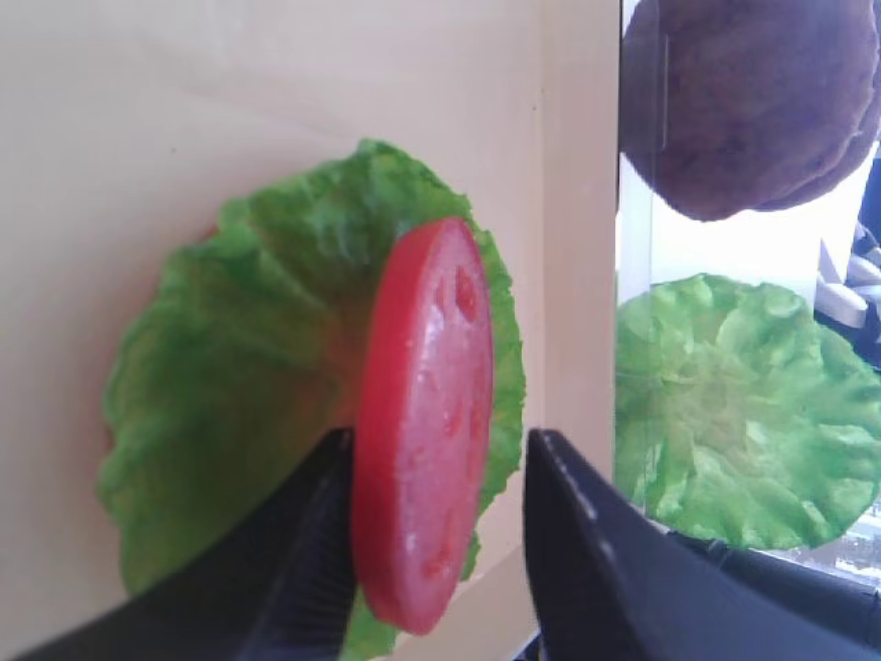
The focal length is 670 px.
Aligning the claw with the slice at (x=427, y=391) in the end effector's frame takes 0.3 cm to the left and 1.8 cm up.
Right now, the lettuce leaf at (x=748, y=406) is 19.5 cm from the gripper tips.
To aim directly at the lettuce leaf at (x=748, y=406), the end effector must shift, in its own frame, down.
